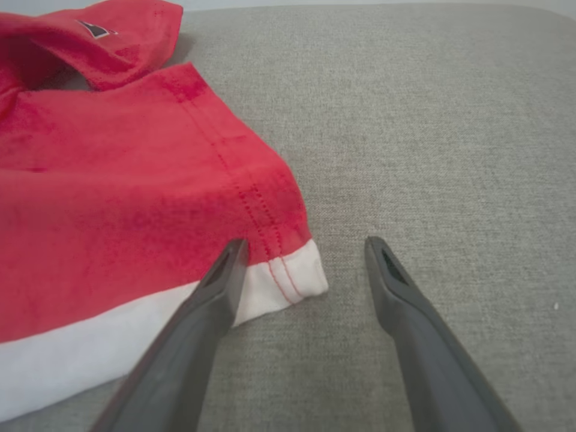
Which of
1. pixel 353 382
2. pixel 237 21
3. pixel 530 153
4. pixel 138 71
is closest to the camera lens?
pixel 353 382

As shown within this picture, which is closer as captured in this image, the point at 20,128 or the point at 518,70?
the point at 20,128

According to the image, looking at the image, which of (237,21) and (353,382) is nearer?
(353,382)

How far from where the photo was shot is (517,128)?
149 millimetres

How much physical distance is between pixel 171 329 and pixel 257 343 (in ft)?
0.106

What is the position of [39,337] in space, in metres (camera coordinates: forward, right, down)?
(0.105, -0.086, 0.042)

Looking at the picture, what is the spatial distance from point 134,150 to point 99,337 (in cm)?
8.6

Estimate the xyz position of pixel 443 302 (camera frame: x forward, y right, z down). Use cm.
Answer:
(9.7, 5.5, 3.0)

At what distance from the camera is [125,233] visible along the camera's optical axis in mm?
116

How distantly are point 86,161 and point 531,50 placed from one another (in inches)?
11.91

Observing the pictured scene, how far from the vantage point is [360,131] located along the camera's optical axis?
155 millimetres

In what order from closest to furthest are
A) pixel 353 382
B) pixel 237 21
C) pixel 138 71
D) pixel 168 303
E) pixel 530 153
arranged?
1. pixel 353 382
2. pixel 168 303
3. pixel 530 153
4. pixel 138 71
5. pixel 237 21

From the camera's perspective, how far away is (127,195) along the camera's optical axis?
11.7cm

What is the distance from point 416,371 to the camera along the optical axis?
0.208ft

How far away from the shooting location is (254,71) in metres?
0.204

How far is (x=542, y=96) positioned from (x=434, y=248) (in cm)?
14.2

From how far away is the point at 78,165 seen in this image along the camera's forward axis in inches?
5.80

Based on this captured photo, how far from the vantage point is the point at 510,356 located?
85mm

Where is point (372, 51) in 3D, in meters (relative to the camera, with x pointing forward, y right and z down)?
(0.213, 0.061, -0.117)

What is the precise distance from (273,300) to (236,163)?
5.9 cm

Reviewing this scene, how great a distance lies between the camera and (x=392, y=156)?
0.142m

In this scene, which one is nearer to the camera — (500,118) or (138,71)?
(500,118)

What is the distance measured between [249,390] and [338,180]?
9.2 cm
